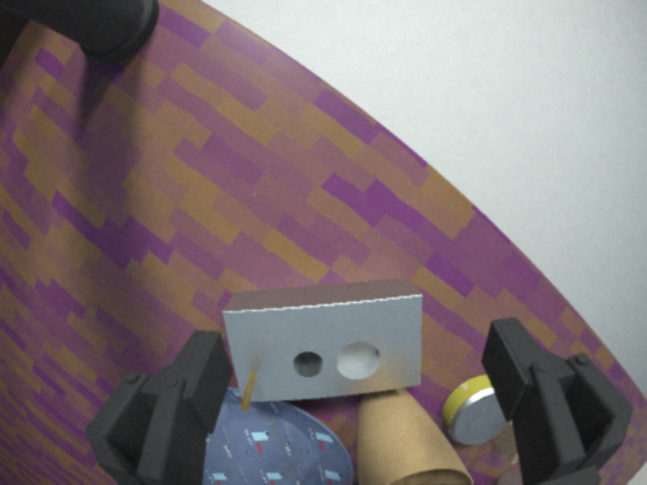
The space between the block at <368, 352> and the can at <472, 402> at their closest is 76 mm.
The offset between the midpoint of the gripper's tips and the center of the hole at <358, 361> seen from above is 89 mm.
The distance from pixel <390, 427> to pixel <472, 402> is 112 mm.
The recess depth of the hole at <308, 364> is 36 mm.
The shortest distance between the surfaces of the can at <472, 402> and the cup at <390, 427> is 33 mm.
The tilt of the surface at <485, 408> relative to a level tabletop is 0°.
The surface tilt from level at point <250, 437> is 0°.
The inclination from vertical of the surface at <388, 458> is 3°.
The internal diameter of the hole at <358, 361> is 37 mm.
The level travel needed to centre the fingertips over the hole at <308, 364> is 90 mm.
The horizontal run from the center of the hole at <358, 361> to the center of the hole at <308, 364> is 41 mm.
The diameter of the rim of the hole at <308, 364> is 25 mm.
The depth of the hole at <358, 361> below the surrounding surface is 18 mm.
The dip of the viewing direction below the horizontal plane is 79°.
